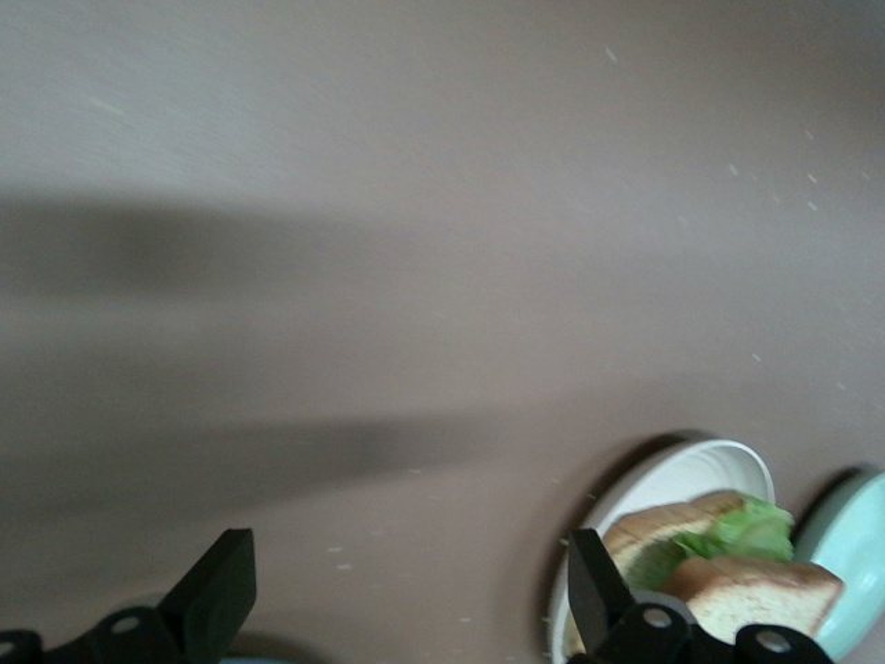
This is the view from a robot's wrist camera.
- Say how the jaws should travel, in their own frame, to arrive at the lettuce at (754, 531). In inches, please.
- 8.7 inches to the right / 3.5 inches down / 7.7 inches forward
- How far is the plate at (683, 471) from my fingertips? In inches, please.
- 10.2 inches
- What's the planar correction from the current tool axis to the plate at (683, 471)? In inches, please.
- 6.6 inches to the right / 1.7 inches down
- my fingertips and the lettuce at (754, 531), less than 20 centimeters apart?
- no
